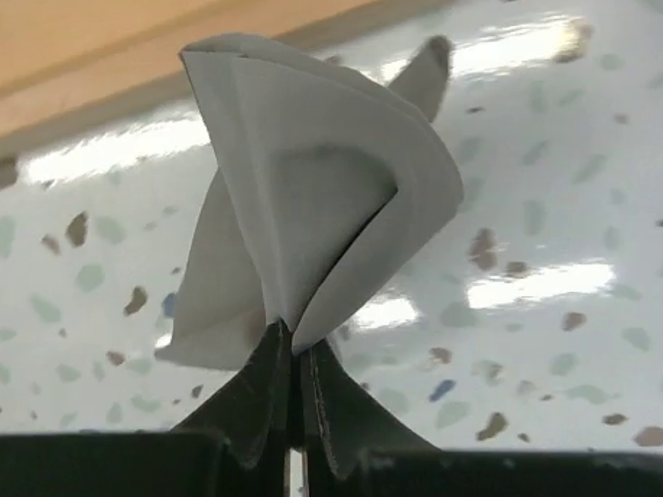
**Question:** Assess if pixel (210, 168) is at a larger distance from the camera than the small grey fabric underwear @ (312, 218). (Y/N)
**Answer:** Y

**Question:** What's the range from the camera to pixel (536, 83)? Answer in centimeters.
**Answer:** 26.7 cm

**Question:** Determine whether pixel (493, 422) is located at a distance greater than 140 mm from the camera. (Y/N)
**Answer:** Y

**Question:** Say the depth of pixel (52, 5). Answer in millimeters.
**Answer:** 281 mm

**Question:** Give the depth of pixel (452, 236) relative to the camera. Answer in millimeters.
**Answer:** 286 mm

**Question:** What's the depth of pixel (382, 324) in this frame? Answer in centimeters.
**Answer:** 30.1 cm

